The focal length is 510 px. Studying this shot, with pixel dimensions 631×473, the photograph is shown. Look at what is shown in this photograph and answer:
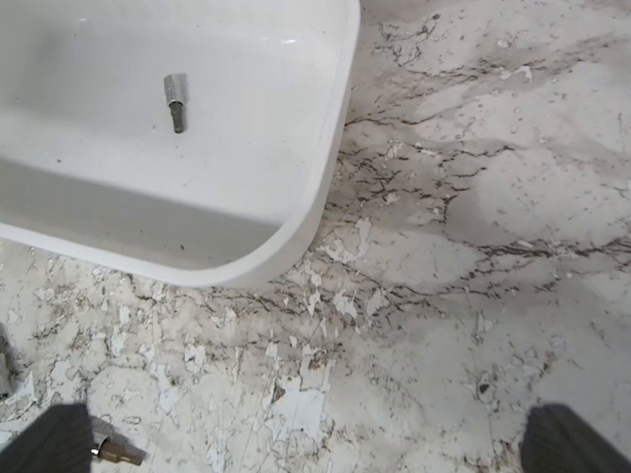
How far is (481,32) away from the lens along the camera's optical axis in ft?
0.895

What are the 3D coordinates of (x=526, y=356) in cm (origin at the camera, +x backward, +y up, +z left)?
(-23.1, -4.5, -8.9)

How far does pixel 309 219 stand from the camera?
0.208 meters

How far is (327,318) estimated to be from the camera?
0.814 feet

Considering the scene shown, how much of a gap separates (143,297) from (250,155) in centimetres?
8.9

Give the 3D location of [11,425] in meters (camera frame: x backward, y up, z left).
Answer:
(-0.262, -0.085, 0.151)

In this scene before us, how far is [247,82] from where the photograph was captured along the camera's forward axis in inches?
11.25

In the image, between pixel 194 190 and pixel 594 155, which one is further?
pixel 194 190

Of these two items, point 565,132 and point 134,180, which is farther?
point 134,180

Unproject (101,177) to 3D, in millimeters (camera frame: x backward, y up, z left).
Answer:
(-286, 33, 124)

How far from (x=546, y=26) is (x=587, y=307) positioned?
0.139 meters

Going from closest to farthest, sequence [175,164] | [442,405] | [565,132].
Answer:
1. [442,405]
2. [565,132]
3. [175,164]

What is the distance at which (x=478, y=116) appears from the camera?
0.855ft

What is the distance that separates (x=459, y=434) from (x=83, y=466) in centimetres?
16.4

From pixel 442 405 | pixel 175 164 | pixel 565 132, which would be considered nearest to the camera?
pixel 442 405

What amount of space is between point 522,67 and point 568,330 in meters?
0.124

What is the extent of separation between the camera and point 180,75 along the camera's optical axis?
0.295 m

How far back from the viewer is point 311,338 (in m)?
0.247

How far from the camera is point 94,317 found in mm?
269

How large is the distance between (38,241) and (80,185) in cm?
9.0

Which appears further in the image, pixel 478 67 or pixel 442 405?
pixel 478 67

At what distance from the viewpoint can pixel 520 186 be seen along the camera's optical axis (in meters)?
0.249

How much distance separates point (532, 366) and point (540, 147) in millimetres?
96
